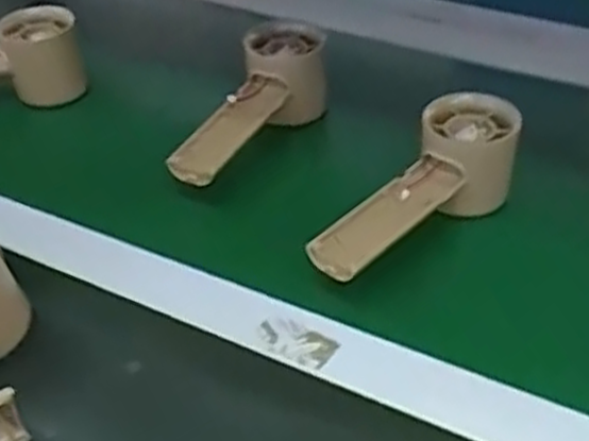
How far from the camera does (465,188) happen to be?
509mm

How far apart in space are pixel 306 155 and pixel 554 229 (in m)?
0.19

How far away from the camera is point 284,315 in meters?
0.47

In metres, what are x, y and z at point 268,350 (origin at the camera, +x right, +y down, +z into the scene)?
(-0.014, 0.069, 0.449)

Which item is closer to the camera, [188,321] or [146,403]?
[146,403]

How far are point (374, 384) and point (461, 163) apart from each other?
15.3 centimetres

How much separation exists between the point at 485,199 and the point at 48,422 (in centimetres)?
28.5

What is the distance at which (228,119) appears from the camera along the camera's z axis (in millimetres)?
574

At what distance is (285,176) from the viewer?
25.29 inches

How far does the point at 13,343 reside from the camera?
1.464 ft

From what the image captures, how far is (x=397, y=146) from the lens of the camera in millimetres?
653

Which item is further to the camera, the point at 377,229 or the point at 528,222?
the point at 528,222

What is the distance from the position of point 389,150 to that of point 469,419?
0.951ft

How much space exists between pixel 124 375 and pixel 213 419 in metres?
0.06

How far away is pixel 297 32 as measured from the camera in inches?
24.56

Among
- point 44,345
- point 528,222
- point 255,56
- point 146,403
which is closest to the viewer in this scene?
point 146,403

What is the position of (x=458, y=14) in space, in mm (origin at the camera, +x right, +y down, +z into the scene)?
(132, -164, 707)

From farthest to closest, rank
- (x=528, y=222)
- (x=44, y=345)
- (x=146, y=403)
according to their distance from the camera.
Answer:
(x=528, y=222) → (x=44, y=345) → (x=146, y=403)

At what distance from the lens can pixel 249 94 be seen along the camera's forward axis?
59.7cm

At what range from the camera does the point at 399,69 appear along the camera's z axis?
24.49 inches

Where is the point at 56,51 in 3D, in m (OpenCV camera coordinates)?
(-0.178, -0.125, 0.653)

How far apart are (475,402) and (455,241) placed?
13.6 centimetres
